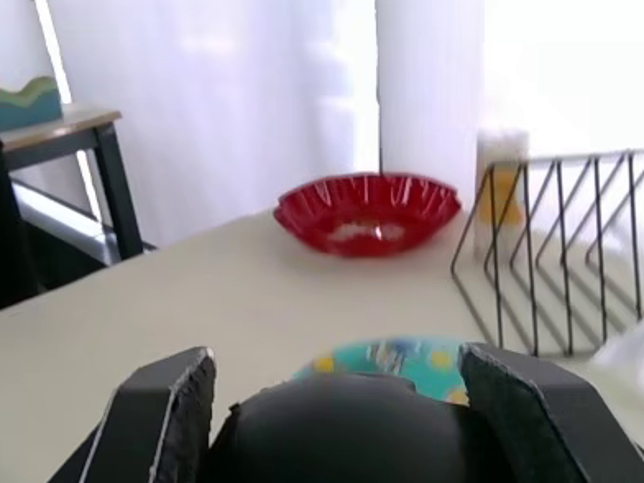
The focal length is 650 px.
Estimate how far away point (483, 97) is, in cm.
91.9
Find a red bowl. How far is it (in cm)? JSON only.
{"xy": [367, 216], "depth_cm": 92.8}
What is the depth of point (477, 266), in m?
0.739
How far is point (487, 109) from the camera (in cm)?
92.2
